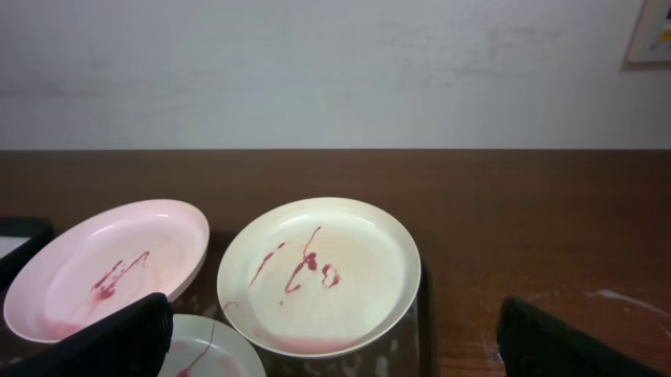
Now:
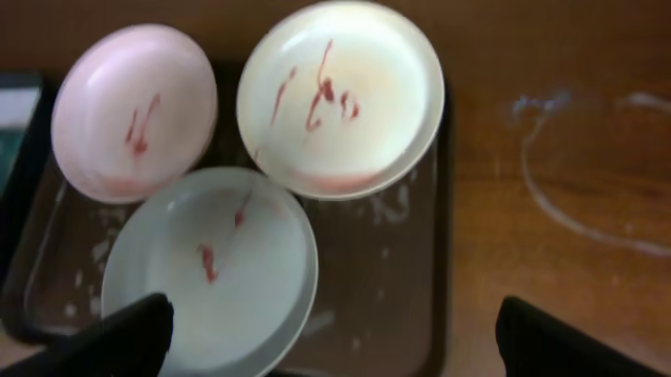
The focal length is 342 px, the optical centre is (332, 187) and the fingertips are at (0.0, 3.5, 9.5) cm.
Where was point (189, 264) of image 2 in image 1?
out of view
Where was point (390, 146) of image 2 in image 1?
[368, 313]
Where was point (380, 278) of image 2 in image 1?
out of view
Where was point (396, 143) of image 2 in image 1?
[374, 311]
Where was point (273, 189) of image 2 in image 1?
[234, 344]
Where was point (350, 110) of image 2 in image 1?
[331, 279]
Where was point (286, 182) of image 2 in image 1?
[252, 335]
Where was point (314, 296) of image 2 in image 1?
out of view
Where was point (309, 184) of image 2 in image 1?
[277, 342]
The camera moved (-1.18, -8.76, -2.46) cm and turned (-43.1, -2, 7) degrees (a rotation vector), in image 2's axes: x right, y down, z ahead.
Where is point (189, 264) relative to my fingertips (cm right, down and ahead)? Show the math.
In image 1: out of view, so can't triangulate
Depth ≈ 31.3 cm
Right of the camera = (x - centre x) · depth / focal length = (189 - 332) · 31.3 / 342 = -13.1 cm
Down from the camera = (y - centre y) · depth / focal length = (264 - 187) · 31.3 / 342 = 7.0 cm
Offset = (right, down, depth) - fingertips = (-13.1, 7.0, 31.3) - (0.0, 3.5, 9.5) = (-13.1, 3.5, 21.8) cm
Between the fingers? no
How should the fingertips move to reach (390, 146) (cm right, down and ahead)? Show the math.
In image 1: (368, 313)
Lens distortion: small
With the camera's turn undone = (368, 313) rotated by (43.1, 2, -7) degrees = (380, 37)
Parallax in y = 37 - 146 = -109 px
Pixels from centre = 37 - 187 = -150 px
Depth = (focal length · move down - pixels from centre · move ahead) / parallax = (342 · (-8.76) - (-150) · (-2.46)) / (-109) = (-2995.92 - 369) / (-109) = -3364.92 / (-109) = 30.9 cm
Right of the camera = (x - centre x) · depth / focal length = (390 - 332) · 30.9 / 342 = 5.2 cm
Down from the camera = (y - centre y) · depth / focal length = (146 - 187) · 30.9 / 342 = -3.7 cm
Offset = (right, down, depth) - fingertips = (5.2, -3.7, 30.9) - (0.0, 3.5, 9.5) = (5.2, -7.2, 21.4) cm
Between the fingers? no
